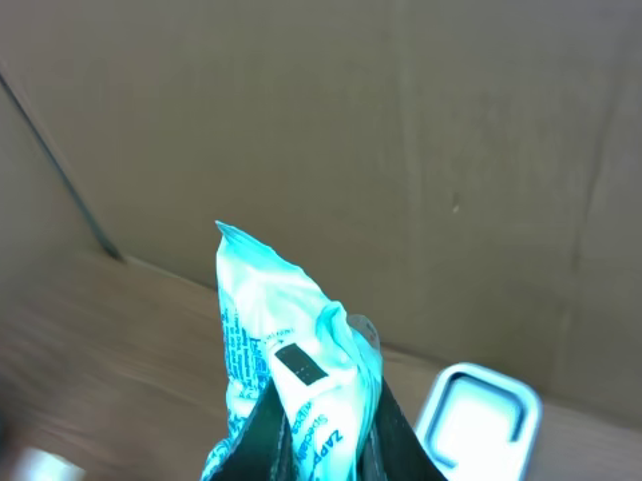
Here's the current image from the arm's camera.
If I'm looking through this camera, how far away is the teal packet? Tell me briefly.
The camera sees the teal packet at a depth of 0.080 meters.
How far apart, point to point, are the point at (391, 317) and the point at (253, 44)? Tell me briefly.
As the crow flies, the point at (391, 317) to the point at (253, 44) is 0.332 meters.
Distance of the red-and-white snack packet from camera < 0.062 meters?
I can't answer that: there isn't a red-and-white snack packet in the photo.
